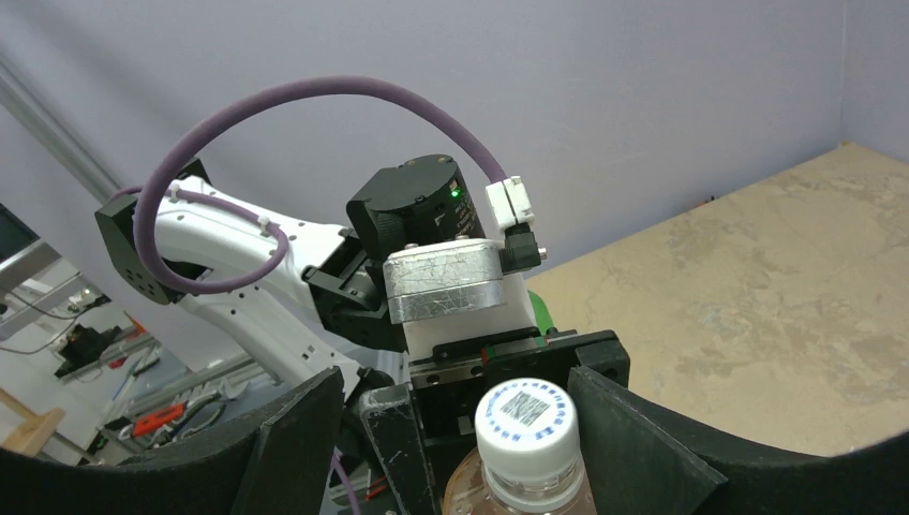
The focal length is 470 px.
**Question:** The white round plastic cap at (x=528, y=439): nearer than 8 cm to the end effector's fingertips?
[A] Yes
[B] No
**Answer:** [A]

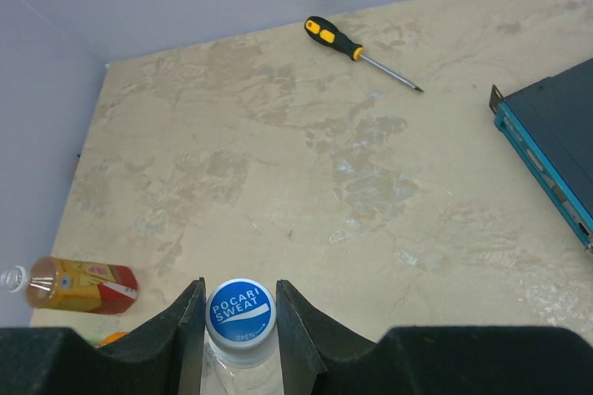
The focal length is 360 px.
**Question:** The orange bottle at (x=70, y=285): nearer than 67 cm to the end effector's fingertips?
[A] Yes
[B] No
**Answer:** [A]

